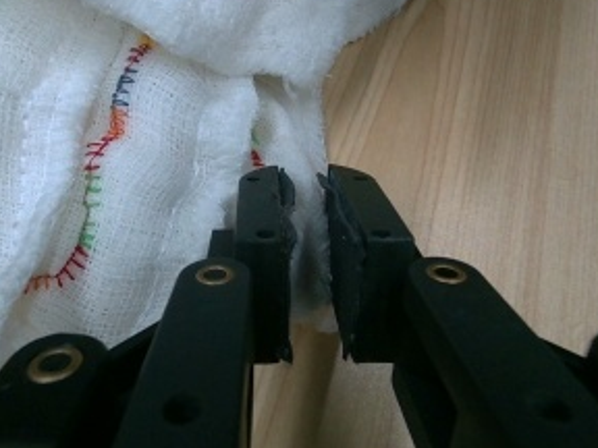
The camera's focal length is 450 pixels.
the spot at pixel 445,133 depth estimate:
12.9 cm.
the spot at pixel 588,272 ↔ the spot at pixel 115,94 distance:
12.2 cm.
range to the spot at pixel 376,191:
9.3 cm.
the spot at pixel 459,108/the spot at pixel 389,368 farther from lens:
The spot at pixel 459,108.
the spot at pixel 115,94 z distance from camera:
9.9 cm.
